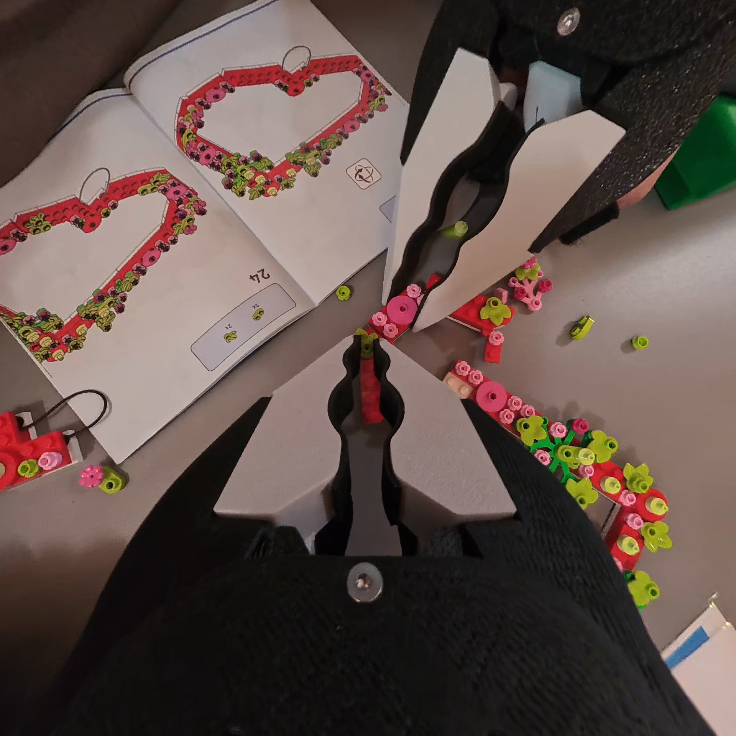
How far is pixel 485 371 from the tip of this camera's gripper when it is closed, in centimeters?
7.0

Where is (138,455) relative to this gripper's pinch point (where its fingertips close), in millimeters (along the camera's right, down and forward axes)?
(-112, 56, -2)

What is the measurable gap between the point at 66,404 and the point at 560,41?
0.25 meters

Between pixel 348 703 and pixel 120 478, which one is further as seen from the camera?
pixel 120 478

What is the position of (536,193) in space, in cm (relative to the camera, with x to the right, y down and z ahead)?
(6.0, -6.2, 11.0)

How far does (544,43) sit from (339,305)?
0.12 meters

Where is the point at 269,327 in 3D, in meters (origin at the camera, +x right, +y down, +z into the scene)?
(-0.050, -0.020, 0.156)

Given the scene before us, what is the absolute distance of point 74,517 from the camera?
144 mm

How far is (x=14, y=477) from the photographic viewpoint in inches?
5.26

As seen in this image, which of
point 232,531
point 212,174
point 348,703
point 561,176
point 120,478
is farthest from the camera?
point 212,174

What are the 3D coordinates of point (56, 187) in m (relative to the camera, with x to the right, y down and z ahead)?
(-0.167, -0.097, 0.166)

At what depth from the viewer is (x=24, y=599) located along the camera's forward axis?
138mm

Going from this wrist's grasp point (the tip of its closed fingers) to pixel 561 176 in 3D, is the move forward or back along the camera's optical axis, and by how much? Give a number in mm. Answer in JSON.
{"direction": "back", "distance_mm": 48}

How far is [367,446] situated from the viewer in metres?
0.16

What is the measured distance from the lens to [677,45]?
8.2 cm

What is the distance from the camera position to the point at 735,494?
0.17 metres

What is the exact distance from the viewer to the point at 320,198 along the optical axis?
17.6 cm

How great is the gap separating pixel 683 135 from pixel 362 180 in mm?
138

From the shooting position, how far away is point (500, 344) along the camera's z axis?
6.43 inches

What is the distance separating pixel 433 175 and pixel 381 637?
0.484 ft

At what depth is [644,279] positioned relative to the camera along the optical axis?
0.19 m

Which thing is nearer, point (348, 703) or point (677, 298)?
point (348, 703)

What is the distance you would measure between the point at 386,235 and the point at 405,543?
0.543ft

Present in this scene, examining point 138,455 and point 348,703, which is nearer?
point 348,703

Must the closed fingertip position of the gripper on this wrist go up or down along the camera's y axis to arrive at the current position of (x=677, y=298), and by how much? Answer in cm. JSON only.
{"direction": "up", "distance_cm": 2.9}

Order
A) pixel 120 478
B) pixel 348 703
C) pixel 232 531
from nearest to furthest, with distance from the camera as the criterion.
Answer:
pixel 348 703, pixel 232 531, pixel 120 478

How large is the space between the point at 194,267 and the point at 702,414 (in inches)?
11.59
